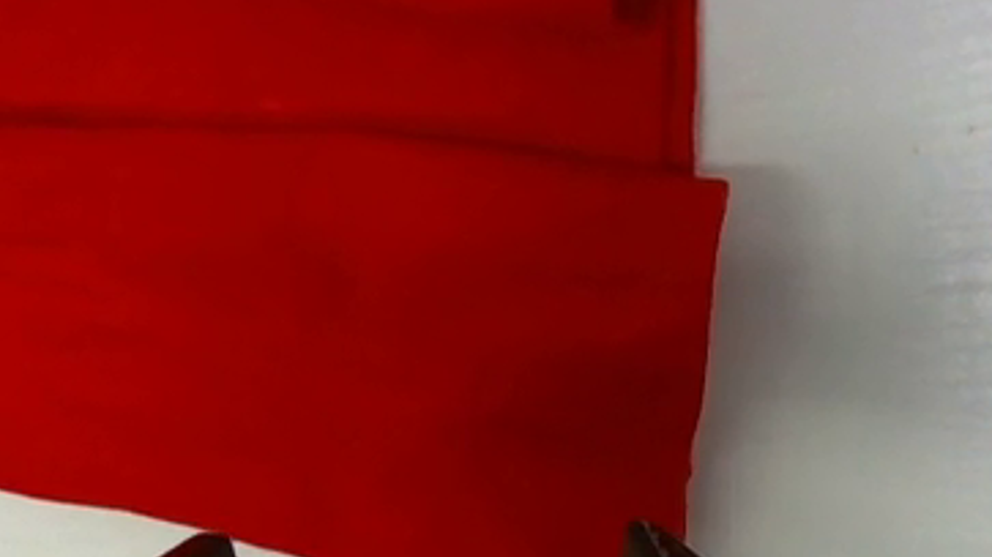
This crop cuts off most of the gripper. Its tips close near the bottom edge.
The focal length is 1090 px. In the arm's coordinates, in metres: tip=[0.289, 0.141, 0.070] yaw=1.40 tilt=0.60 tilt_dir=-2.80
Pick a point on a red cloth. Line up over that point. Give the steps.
Red cloth: at (146, 132)
Where the gripper would land: (510, 445)
Gap right in the picture ≈ -0.064 m
Gap up in the picture ≈ 0.051 m
Picture right, in the arm's axes = (cos(yaw), sin(yaw)) = (cos(1.40), sin(1.40)) = (0.170, 0.985)
Picture up, in the arm's axes = (-sin(yaw), cos(yaw)) = (-0.985, 0.170)
Move = gap right × picture right + gap up × picture up = -0.064 × (0.170, 0.985) + 0.051 × (-0.985, 0.170) = (-0.061, -0.054) m
Goal = tip + move = (0.289, 0.141) + (-0.061, -0.054) = (0.228, 0.087) m
Length of the move = √((-0.061)² + (-0.054)²) = 0.081 m
Lined up to begin with (within 0.02 m)? 0.081 ≥ 0.02, so no
